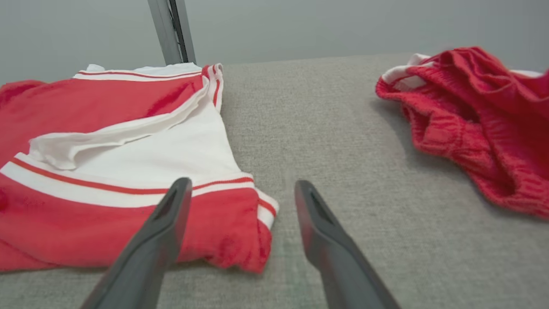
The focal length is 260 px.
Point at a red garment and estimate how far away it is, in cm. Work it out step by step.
Pixel: (501, 120)
Opposite edges: (475, 182), (505, 67)
Span in the image = sqrt((505 - 475)^2 + (182 - 67)^2) = 119 px
Actual span: about 6.3 cm
Distance = focal length * actual span / span in the image = 260 * 6.3 / 119 = 13.8 cm
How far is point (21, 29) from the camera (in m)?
0.551
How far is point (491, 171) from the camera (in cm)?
13.7
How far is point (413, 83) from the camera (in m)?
0.197
